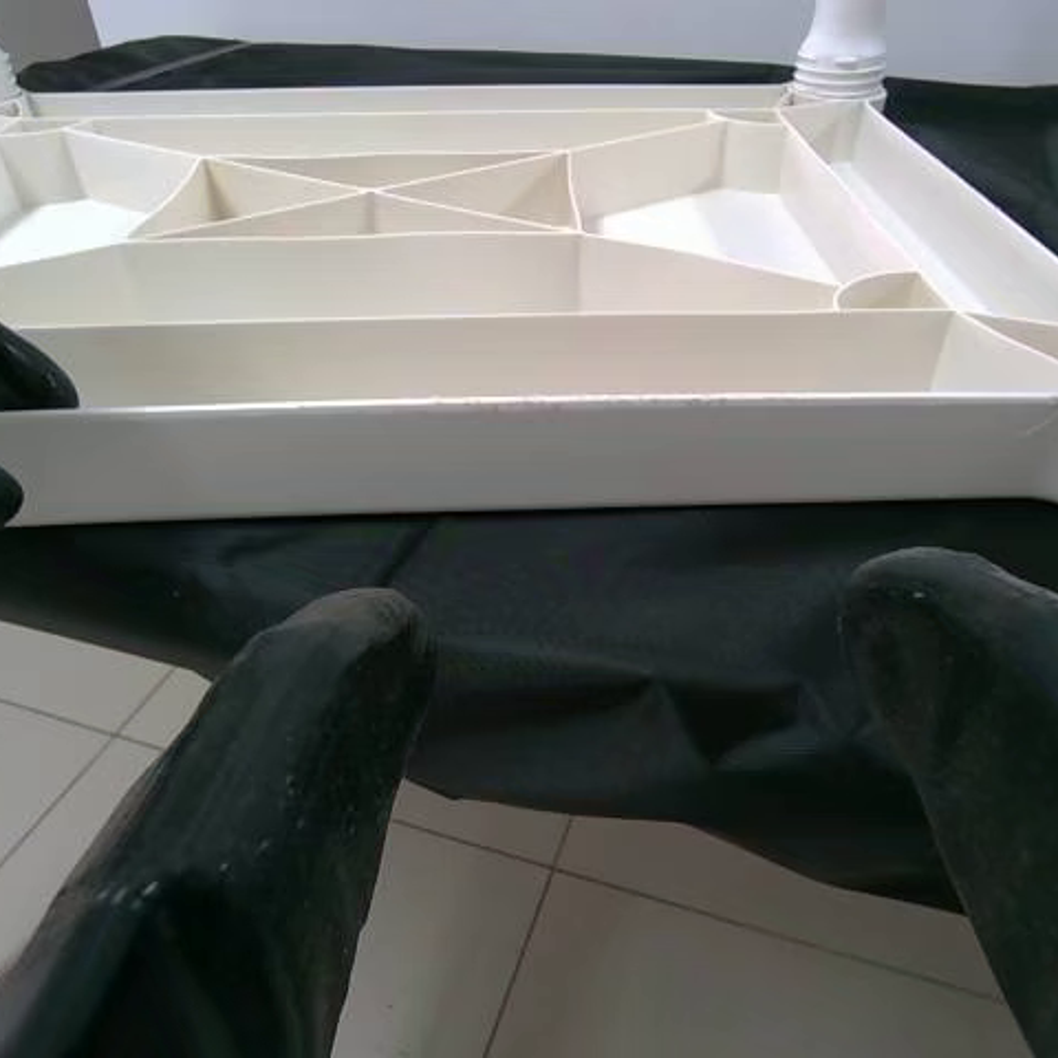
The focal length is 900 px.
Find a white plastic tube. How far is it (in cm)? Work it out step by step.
Pixel: (840, 65)
Edge pixels: (801, 51), (884, 51)
Span in pixels = 884 − 801 = 83 px
True span ≈ 4.3 cm
Depth = focal length × true span / span in pixels = 900 × 4.3 / 83 = 46.6 cm
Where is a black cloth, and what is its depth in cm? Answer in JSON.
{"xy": [644, 662], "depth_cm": 20.1}
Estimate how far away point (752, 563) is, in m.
0.227
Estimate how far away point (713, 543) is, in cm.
23.3
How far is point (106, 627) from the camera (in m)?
0.239
